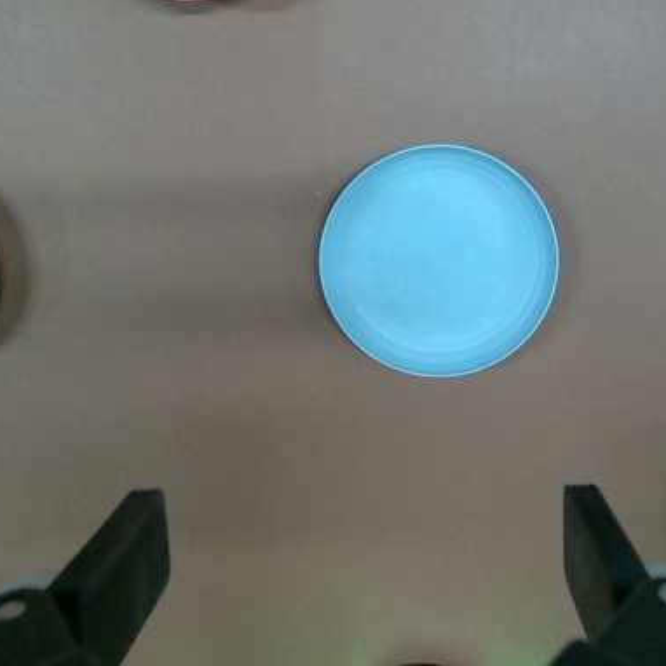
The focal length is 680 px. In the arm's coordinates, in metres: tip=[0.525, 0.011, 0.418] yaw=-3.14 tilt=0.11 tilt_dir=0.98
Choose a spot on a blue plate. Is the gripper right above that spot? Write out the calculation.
Blue plate: at (440, 246)
Spot straight below the gripper: (425, 217)
Error right in the picture ≈ 0.012 m
Error up in the picture ≈ -0.025 m
Picture right, in the arm's axes = (cos(yaw), sin(yaw)) = (cos(-3.14), sin(-3.14)) = (-1.000, -0.002)
Picture up, in the arm's axes = (-sin(yaw), cos(yaw)) = (0.002, -1.000)
Move = error right × picture right + error up × picture up = 0.012 × (-1.000, -0.002) + (-0.025) × (0.002, -1.000) = (-0.012, 0.025) m
Target = tip + move = (0.525, 0.011) + (-0.012, 0.025) = (0.513, 0.036) m
Distance to move = √((-0.012)² + 0.025²) = 0.028 m
Lined up (within 0.02 m)? 0.028 ≥ 0.02, so no
